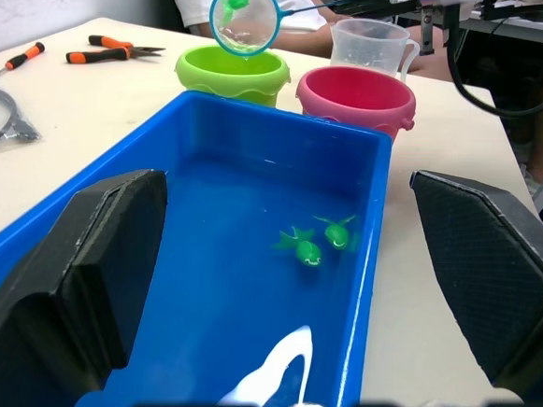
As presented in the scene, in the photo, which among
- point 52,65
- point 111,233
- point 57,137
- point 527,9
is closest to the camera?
point 111,233

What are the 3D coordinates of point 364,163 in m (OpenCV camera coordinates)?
(0.077, -0.033, 0.302)

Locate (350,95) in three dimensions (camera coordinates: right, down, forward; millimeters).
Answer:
(78, -108, 364)

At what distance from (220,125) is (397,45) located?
198 millimetres

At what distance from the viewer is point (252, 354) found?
0.207m

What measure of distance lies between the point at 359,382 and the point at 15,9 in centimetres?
73.6

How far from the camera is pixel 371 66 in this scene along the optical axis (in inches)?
15.92

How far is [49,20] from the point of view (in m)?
0.634

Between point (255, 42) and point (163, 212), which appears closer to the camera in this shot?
point (163, 212)

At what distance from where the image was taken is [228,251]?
265mm

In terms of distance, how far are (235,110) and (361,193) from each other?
0.435 feet

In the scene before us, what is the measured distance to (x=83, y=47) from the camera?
0.613m

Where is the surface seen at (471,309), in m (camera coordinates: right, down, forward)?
(0.041, 0.022, 0.075)

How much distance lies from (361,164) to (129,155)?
0.183 m

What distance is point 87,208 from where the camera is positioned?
66 millimetres

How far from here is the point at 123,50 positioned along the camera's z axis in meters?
0.578

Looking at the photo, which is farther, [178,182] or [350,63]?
[350,63]

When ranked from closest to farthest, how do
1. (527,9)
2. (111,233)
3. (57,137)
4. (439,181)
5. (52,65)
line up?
1. (111,233)
2. (439,181)
3. (527,9)
4. (57,137)
5. (52,65)

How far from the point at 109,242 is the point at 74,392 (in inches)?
1.10

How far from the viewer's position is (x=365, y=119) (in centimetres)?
30.7

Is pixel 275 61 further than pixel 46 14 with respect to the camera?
No

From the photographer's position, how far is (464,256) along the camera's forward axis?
0.076 m
